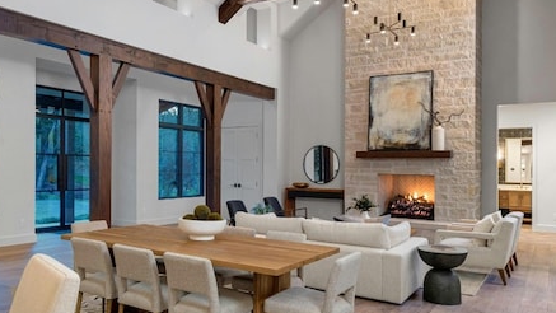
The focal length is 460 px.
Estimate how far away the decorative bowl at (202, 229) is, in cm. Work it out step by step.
Opposite edges: (178, 225), (226, 227)
Actual size ≈ 36.7 cm
Size in pixels = √((226 − 178)² + (227 − 225)²) = 48 px
Depth = focal length × actual size ÷ size in pixels = 460 × 36.7 ÷ 48 = 351.7 cm
